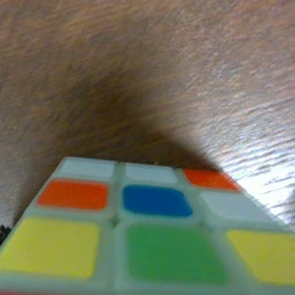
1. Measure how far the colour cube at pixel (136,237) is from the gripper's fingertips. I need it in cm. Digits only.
4.8
